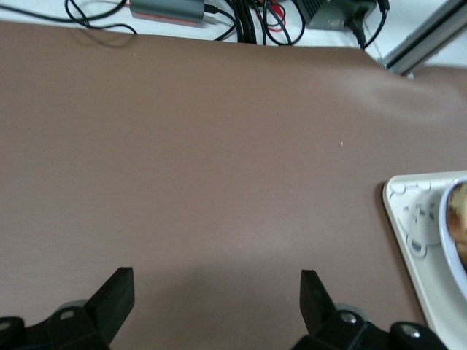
Exercise: find the lateral displacement from the fingertips to the plate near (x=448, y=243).
1: 274 mm left
2: 274 mm right
2
Measured only along the gripper's pointing direction, how far away from the fingertips is the plate?
1: 386 mm
2: 182 mm
2
